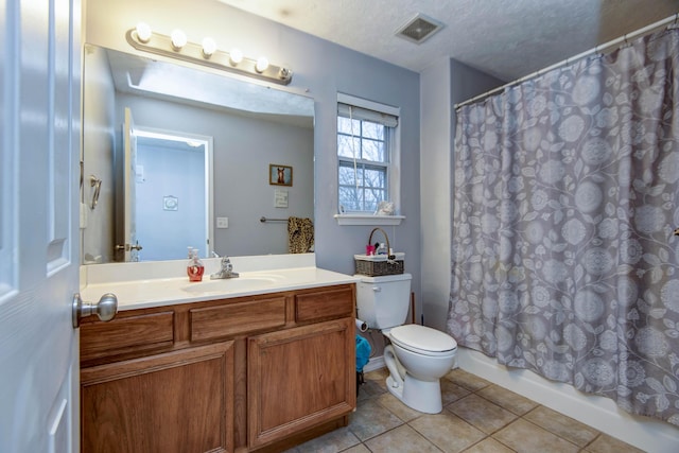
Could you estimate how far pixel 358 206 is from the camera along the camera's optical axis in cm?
243

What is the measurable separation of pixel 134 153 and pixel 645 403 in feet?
9.15

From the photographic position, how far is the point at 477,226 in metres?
2.27

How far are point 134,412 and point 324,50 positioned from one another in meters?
2.28

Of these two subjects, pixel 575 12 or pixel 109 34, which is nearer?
pixel 109 34

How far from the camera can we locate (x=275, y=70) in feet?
6.43

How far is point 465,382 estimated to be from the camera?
221 cm

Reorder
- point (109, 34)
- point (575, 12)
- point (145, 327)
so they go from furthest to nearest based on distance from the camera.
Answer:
point (575, 12) → point (109, 34) → point (145, 327)

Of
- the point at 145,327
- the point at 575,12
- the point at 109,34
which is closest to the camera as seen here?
the point at 145,327

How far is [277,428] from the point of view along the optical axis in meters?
1.45

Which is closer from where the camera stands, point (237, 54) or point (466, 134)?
point (237, 54)

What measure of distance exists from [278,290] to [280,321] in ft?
0.50

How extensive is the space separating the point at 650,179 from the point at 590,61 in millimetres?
714

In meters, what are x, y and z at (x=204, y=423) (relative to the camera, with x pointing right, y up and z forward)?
(-0.56, -0.81, 1.29)

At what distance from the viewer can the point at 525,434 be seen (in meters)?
1.66

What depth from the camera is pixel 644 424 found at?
1.52 meters

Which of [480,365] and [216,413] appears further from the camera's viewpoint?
[480,365]

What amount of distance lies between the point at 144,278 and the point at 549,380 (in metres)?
2.39

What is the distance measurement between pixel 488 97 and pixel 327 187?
141cm

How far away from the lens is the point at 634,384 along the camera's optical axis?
59.7 inches

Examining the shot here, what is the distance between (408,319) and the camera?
2.54 meters

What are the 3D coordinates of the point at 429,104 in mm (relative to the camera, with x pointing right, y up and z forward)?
(747, 1017, 2604)

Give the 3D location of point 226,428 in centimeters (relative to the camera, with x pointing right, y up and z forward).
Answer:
(-48, -86, 133)
